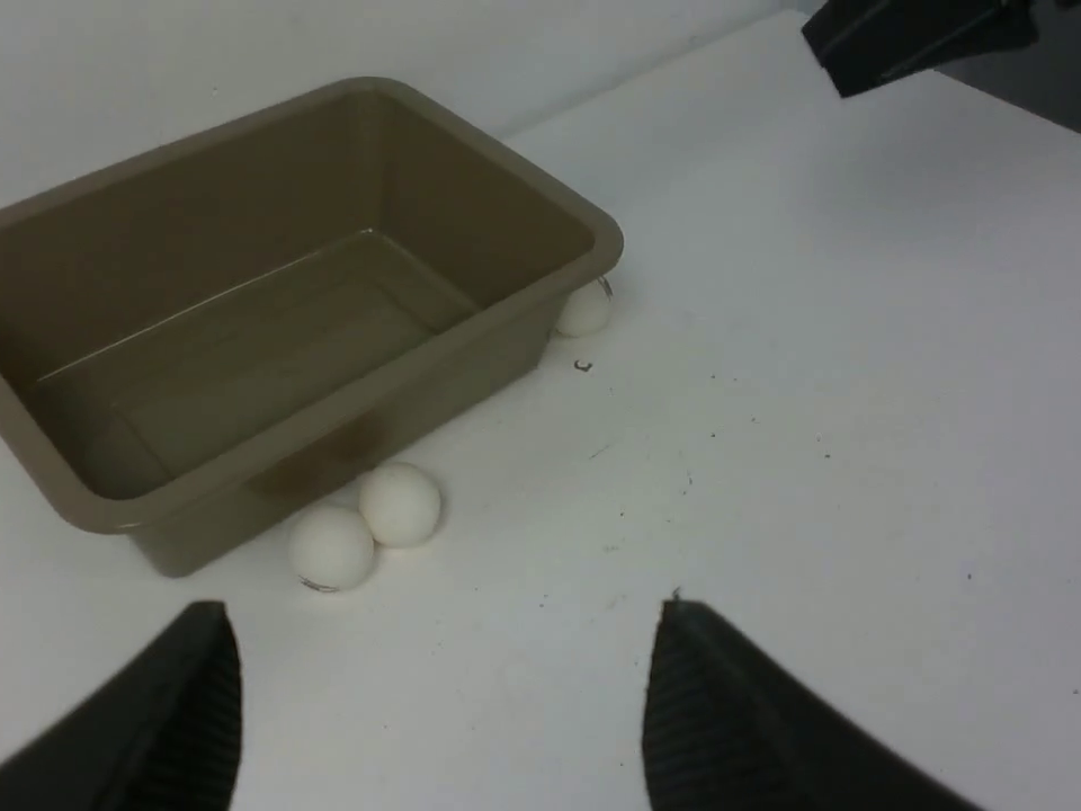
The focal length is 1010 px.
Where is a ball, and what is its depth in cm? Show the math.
Position in the image: (400, 499)
Edges: (399, 463), (399, 546)
Span in pixels = 546 - 463 = 83 px
Actual span ~ 4.0 cm
Depth = focal length * actual span / span in pixels = 1010 * 4.0 / 83 = 48.7 cm
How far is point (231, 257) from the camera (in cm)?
61.2
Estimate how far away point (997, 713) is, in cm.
44.9
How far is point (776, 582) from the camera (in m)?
0.49
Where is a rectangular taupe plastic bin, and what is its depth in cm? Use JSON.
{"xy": [224, 317], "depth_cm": 61.2}
